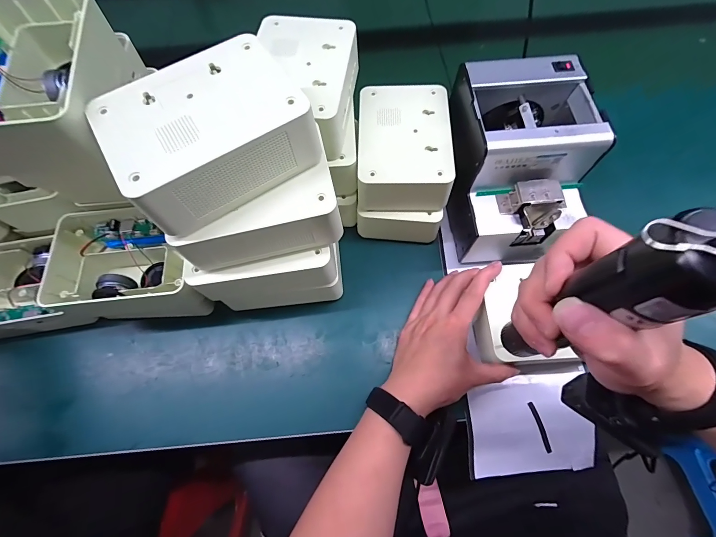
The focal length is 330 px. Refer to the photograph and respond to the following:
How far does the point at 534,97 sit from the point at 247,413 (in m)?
0.476

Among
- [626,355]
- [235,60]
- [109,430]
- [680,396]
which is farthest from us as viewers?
[109,430]

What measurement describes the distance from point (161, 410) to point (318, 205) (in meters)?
0.299

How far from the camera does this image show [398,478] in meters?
0.292

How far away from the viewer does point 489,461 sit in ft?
1.173

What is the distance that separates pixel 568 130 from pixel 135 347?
52.4 cm

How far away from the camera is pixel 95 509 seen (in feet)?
1.329

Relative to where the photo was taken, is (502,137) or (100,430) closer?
(502,137)

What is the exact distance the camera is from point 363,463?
0.279 meters

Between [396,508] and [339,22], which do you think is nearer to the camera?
[396,508]

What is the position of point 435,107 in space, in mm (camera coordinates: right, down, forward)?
(89, -184, 373)

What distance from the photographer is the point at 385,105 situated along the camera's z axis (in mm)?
379

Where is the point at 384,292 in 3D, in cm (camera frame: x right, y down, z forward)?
(3.5, 3.2, 42.7)

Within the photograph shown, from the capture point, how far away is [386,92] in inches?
15.20

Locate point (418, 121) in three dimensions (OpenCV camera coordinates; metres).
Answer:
(0.069, -0.165, 0.368)

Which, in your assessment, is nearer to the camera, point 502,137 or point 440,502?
point 502,137

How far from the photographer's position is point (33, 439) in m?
0.366

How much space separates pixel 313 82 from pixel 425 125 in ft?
0.426

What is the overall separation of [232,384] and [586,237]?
36.5cm

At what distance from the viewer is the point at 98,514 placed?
40.9cm

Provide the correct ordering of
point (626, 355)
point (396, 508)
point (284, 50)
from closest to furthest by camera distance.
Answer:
point (626, 355) < point (396, 508) < point (284, 50)

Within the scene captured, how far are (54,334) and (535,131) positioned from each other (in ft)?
1.914

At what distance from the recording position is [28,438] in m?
0.366
